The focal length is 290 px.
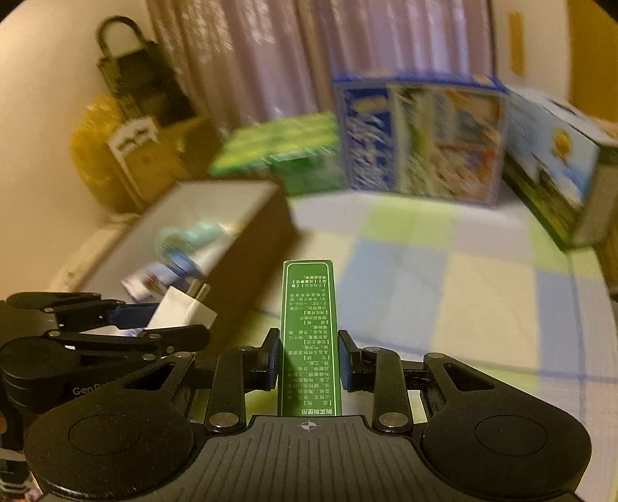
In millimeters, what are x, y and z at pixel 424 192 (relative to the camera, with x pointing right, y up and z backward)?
(211, 139, -494)

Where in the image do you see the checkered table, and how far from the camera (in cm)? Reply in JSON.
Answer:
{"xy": [425, 278], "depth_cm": 38.3}

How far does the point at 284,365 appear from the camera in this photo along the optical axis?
0.411ft

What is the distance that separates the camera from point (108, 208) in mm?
1409

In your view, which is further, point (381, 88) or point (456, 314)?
point (381, 88)

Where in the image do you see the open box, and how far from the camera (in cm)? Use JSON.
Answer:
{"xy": [216, 209], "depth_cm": 53.0}

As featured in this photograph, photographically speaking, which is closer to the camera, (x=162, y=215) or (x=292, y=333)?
(x=292, y=333)

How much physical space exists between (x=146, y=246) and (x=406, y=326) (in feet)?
1.490

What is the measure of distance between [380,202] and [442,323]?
270 millimetres

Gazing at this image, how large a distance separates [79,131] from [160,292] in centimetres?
135.2

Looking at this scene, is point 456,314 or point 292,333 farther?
point 456,314

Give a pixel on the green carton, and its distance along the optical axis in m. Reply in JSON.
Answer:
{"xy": [309, 331], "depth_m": 0.135}

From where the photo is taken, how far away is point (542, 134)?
0.322m

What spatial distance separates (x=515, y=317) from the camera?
305 millimetres

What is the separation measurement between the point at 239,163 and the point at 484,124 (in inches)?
17.82

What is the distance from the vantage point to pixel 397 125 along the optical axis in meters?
0.419

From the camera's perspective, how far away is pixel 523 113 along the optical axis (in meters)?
0.352

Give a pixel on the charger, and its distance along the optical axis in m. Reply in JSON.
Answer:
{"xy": [182, 309], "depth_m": 0.195}

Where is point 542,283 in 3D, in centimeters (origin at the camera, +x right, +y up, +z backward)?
(34.2, -2.4, -32.3)

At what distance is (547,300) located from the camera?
30.4 cm

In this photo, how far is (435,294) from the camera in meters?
0.361
